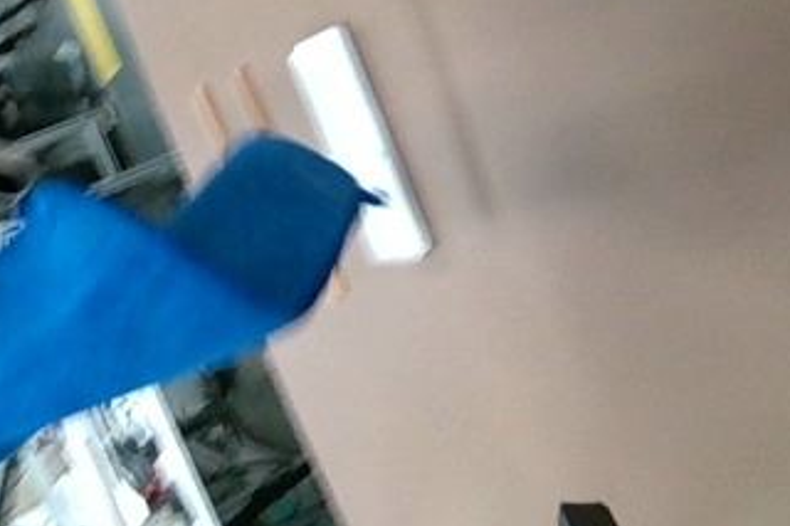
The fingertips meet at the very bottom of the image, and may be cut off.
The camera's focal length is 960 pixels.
1. Along the approach axis only, how far from the fingertips to the towel located at column 124, row 322?
242 millimeters
2. Does the end effector need a leftward or rightward shift to align with the towel located at column 124, row 322?
Left
